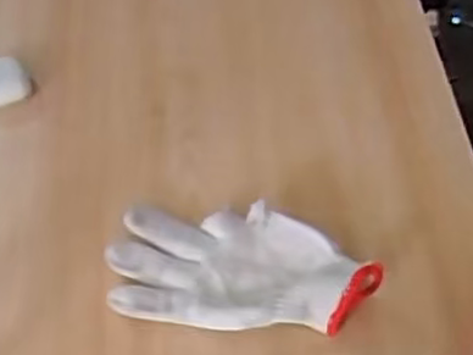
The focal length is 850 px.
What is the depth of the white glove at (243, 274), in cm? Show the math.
Edge pixels: (106, 260), (383, 269)
Actual size: about 20.1 cm
Size in the image = sqrt((383 - 106)^2 + (269 - 260)^2) = 277 px
Depth = focal length * actual size / size in the image = 850 * 20.1 / 277 = 61.7 cm
